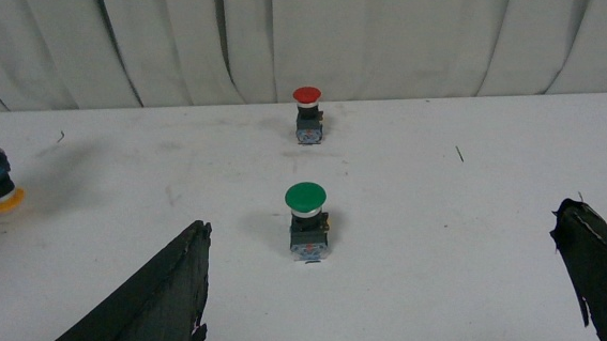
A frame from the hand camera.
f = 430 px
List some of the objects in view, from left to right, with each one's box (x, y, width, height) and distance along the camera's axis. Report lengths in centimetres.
1. green push button: [285, 182, 42, 32]; 38.8 cm
2. red push button: [293, 87, 28, 17]; 57.3 cm

